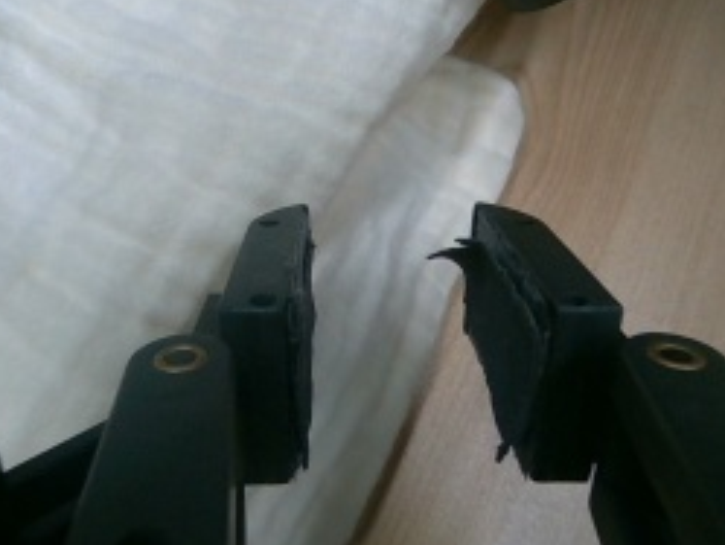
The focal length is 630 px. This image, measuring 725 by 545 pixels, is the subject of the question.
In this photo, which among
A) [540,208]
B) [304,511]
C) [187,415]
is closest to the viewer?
[187,415]

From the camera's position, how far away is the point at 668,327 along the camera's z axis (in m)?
0.133

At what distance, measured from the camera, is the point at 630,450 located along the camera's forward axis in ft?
0.223

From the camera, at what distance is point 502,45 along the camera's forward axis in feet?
0.518

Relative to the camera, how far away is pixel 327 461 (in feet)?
0.382

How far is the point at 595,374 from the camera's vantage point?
0.073 meters

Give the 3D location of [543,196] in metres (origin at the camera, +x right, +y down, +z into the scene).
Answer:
(0.040, -0.017, 0.143)

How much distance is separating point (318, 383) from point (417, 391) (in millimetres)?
19

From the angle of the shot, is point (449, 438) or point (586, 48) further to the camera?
point (586, 48)

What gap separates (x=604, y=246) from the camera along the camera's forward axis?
139 millimetres

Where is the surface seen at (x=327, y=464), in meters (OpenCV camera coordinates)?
(-0.007, 0.035, 0.116)

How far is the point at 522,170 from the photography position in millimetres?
145

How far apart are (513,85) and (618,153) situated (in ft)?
0.096

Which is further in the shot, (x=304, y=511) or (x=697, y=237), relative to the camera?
(x=697, y=237)

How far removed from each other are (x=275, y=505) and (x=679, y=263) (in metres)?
0.099

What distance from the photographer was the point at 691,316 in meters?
0.135

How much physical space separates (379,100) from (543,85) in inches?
2.16

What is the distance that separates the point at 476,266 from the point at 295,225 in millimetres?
28

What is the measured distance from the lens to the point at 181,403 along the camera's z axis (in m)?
0.064

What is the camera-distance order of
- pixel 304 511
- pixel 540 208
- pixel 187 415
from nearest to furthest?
pixel 187 415
pixel 304 511
pixel 540 208

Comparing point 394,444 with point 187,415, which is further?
point 394,444

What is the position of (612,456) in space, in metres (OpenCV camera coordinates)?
(0.028, 0.020, 0.071)

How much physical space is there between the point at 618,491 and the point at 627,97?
0.115m
